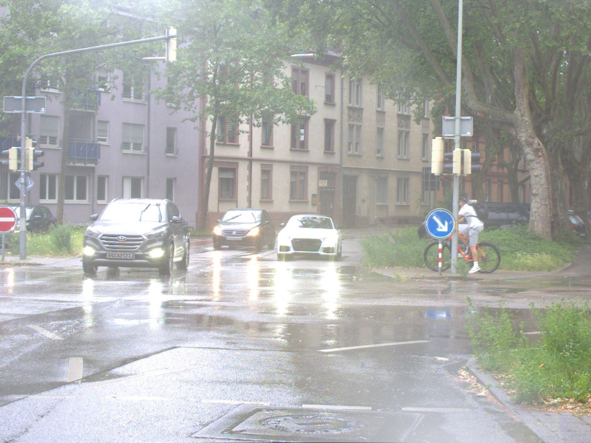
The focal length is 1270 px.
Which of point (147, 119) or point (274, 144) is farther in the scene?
point (274, 144)

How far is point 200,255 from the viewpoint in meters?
30.0

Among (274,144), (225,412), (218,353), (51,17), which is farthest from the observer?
(274,144)

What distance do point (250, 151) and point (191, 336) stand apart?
6313 cm

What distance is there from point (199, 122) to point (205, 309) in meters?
56.1

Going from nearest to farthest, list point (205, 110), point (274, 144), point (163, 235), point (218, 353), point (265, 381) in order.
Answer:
1. point (265, 381)
2. point (218, 353)
3. point (163, 235)
4. point (205, 110)
5. point (274, 144)

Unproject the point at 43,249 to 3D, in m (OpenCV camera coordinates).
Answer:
(-7.04, 0.79, 35.36)

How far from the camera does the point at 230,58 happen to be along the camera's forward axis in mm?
66181

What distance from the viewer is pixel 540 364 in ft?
35.4

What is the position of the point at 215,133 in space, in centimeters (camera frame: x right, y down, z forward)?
(-464, -505, 7312)

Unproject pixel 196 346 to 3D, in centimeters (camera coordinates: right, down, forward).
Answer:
(-99, 123, 1257)

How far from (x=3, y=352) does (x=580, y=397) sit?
22317mm

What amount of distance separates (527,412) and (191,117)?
63.0 metres

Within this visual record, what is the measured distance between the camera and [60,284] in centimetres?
3014

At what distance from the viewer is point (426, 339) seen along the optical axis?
2753 centimetres

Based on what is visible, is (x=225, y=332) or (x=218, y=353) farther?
(x=225, y=332)

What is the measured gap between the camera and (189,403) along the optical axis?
9.23m

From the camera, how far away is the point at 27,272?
30.1 m

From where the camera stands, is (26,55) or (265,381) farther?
(26,55)

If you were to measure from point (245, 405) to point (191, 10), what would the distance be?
58125 millimetres

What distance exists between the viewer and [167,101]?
6943 centimetres

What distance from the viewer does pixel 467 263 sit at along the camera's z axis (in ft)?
88.4

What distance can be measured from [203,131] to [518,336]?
61.9 meters
